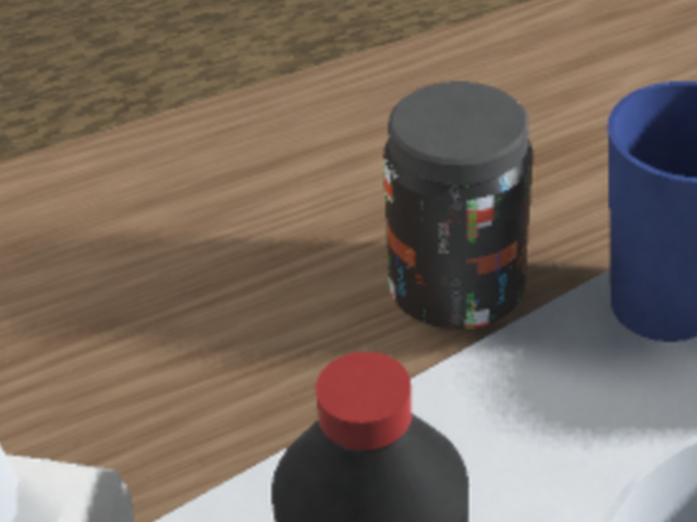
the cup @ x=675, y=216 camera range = 21.8 inches.
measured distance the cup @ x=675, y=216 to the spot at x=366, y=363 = 8.7 inches.
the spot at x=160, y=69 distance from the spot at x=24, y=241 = 57.4 inches.
